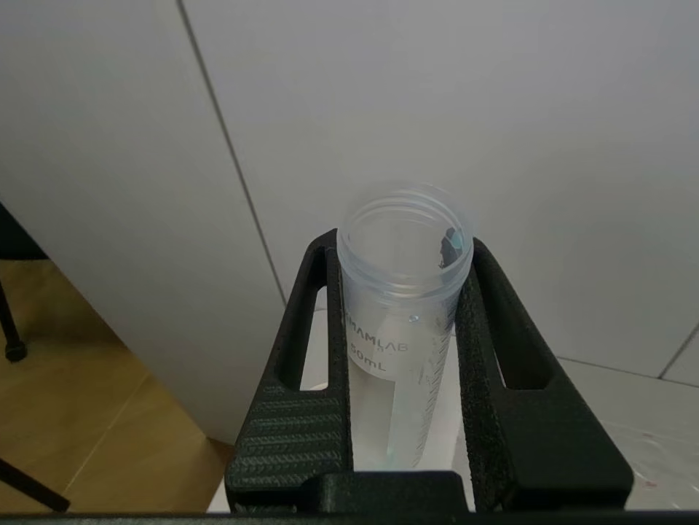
**Question:** Tell me the distance from the viewpoint to the point at 274,36. Give it in m. Answer in JSON.
**Answer:** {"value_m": 0.323}

**Question:** Say the depth of the point at 657,57. Give it in m. Answer in JSON.
**Answer:** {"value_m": 0.253}

**Question:** In the actual world, the point at 264,240 is how far from the point at 619,347, in m? Answer in JSON.
**Answer:** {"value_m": 0.363}

**Question:** How much distance separates the camera from the point at 619,347, in m? Answer in JSON.
**Answer:** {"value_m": 0.430}

**Question:** How far does the point at 264,240 lie from the point of view of this shot, in m? Answer in JSON.
**Answer:** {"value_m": 0.502}

**Question:** Estimate the distance from the camera to the point at 3,194. Give it in m. Answer in JSON.
**Answer:** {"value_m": 0.672}

**Question:** Okay, how far behind the point at 542,60 does the point at 26,375 sit, in m? Answer in JSON.
**Answer:** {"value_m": 1.281}

